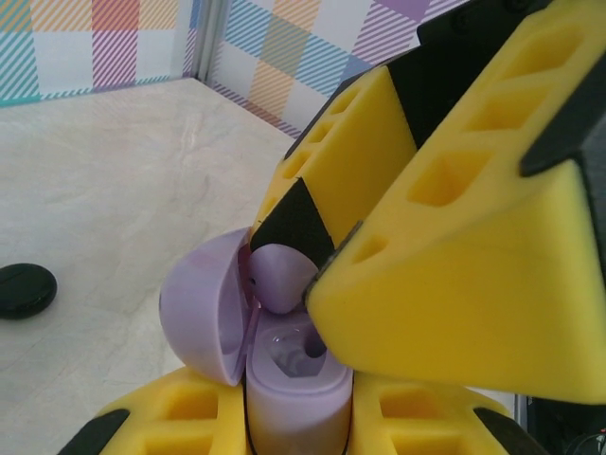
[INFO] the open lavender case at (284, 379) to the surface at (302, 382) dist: 0.003 metres
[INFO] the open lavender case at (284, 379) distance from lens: 0.064 metres
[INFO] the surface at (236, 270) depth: 0.077 metres
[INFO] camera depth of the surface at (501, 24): 0.088 metres
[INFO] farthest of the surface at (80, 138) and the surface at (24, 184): The surface at (80, 138)
